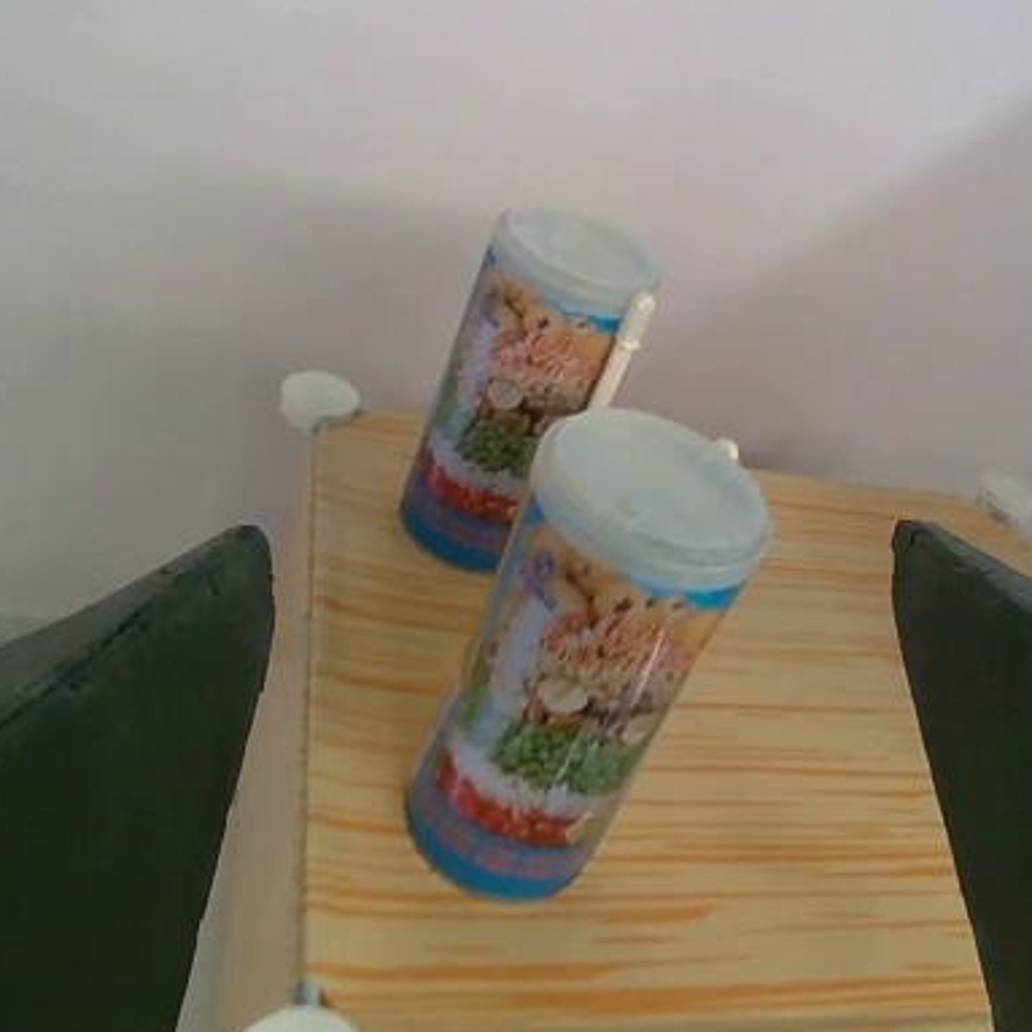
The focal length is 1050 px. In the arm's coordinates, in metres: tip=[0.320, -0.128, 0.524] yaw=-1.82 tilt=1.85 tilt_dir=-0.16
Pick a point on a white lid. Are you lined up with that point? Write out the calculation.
White lid: pixel (637, 489)
Going straight down, the gripper lands: below the image
Gap right in the image ≈ 0.033 m
Gap up in the image ≈ 0.102 m
Image right, in the arm's axes = (cos(yaw), sin(yaw)) = (cos(-1.82), sin(-1.82)) = (-0.247, -0.969)
Image up, in the arm's axes = (-sin(yaw), cos(yaw)) = (0.969, -0.247)
Move = gap right * image right + gap up * image up = 0.033 * (-0.247, -0.969) + 0.102 * (0.969, -0.247) = (0.091, -0.057) m
Goal = tip + move = (0.320, -0.128) + (0.091, -0.057) = (0.411, -0.185) m
Distance to move = sqrt(0.091^2 + (-0.057)^2) = 0.107 m
Lined up (within 0.02 m)? 0.107 >= 0.02, so no
